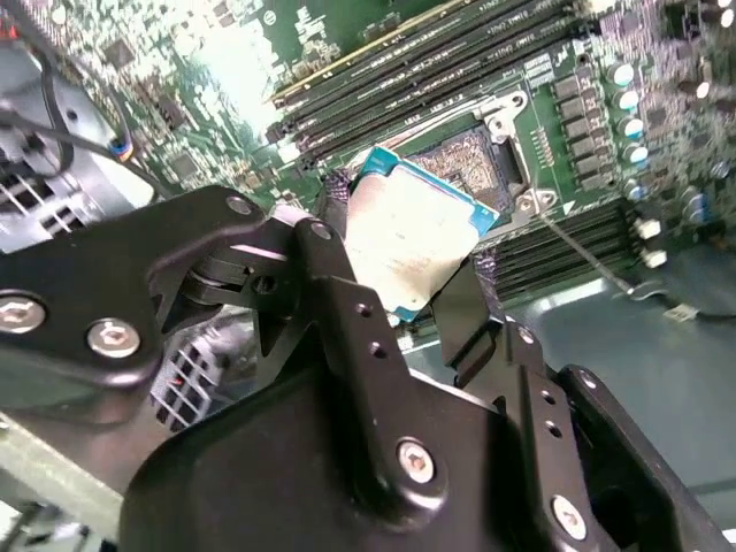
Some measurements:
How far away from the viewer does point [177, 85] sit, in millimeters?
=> 222 mm.
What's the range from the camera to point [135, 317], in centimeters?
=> 6.5 cm.
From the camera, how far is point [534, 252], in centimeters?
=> 25.8 cm.
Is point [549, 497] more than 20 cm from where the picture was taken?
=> No.
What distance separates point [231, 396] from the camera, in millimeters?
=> 338 mm.
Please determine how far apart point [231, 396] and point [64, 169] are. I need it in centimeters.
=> 18.6 cm.
